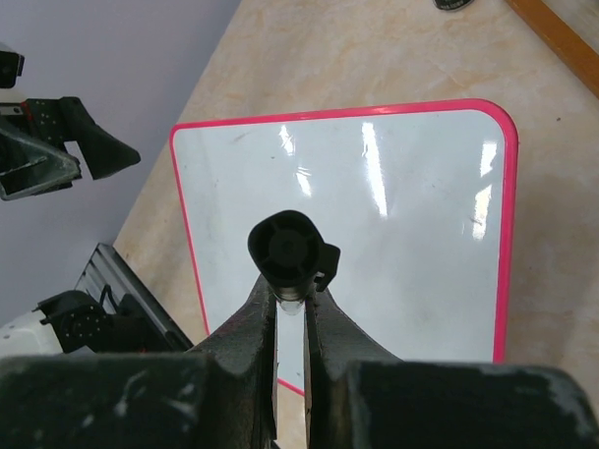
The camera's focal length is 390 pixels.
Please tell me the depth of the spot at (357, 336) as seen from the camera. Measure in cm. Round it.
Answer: It's 9 cm away.
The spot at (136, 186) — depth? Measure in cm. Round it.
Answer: Close to 86 cm.
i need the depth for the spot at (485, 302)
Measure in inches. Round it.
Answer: Estimated at 9 in.
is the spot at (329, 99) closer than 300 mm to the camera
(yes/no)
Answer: no
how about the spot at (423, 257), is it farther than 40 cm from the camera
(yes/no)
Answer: no
